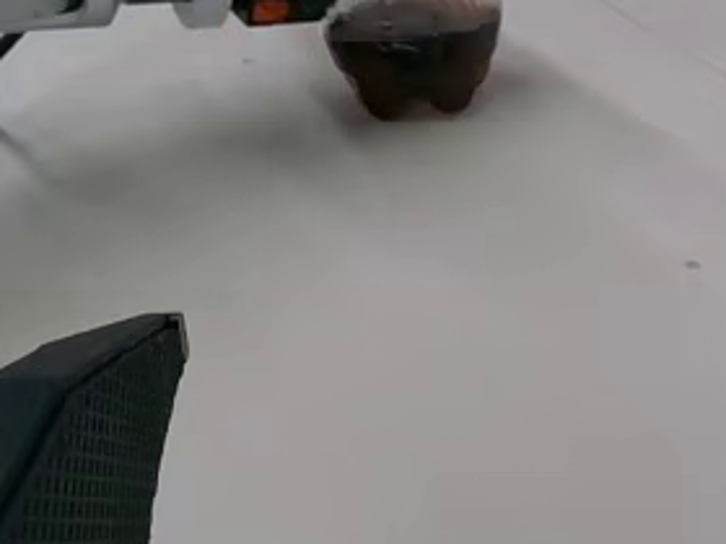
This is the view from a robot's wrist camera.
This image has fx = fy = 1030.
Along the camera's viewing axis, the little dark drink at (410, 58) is 13.9 in out.
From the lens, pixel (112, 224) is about 13.0 in away.
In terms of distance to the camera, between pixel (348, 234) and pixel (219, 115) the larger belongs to pixel (219, 115).
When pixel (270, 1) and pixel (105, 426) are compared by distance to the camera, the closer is pixel (105, 426).
